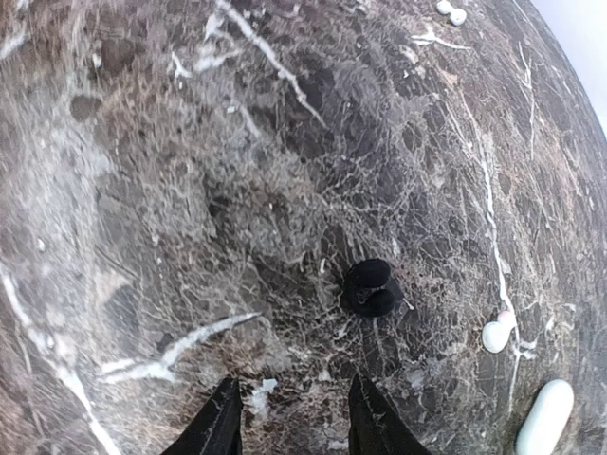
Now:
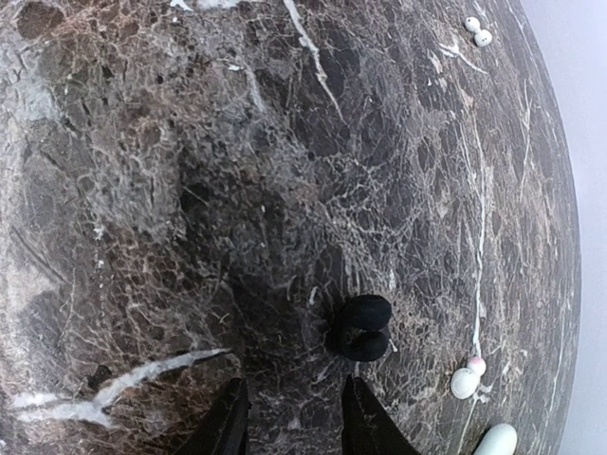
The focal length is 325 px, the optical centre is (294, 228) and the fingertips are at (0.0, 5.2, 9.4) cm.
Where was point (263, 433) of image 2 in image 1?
[297, 383]
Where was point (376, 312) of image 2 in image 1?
[374, 270]
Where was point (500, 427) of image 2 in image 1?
[553, 383]
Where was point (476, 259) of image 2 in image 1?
[487, 219]
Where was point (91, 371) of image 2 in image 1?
[158, 338]
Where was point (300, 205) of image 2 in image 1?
[299, 198]
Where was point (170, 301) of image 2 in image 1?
[211, 281]
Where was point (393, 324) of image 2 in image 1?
[404, 285]
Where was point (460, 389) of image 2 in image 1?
[490, 341]
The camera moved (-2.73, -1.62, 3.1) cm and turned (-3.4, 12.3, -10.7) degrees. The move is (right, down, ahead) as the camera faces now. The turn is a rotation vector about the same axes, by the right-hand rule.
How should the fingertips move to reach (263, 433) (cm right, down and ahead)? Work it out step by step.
Match in image 1: (297, 383)
Lens distortion: too large to triangulate
Depth by eye ≈ 9.9 cm
Right of the camera ≈ -1.1 cm
Down from the camera ≈ 7.2 cm
Offset = (right, down, depth) - fingertips = (-1.1, 7.2, 9.9) - (0.0, 5.2, 9.4) = (-1.1, 2.0, 0.5) cm
Between the fingers? no
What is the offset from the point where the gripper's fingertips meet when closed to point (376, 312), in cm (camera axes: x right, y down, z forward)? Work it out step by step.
Match in image 1: (374, 270)
Lens distortion: small
Corrected for the turn = (374, 270) rotated by (3.4, -12.3, 10.7) degrees = (296, 257)
Parallax in x = 296 - 376 = -80 px
Pixels from centre = 296 - 294 = 2 px
Depth = (focal length * move right - pixels from centre * move ahead) / parallax = (325 * (-2.73) - 2 * 3.1) / (-80) = (-887.25 - 6.2) / (-80) = -893.45 / (-80) = 11.2 cm
Right of the camera = (x - centre x) * depth / focal length = (376 - 294) * 11.2 / 325 = 2.8 cm
Down from the camera = (y - centre y) * depth / focal length = (312 - 228) * 11.2 / 325 = 2.9 cm
Offset = (right, down, depth) - fingertips = (2.8, 2.9, 11.2) - (0.0, 5.2, 9.4) = (2.8, -2.3, 1.8) cm
Between the fingers? no
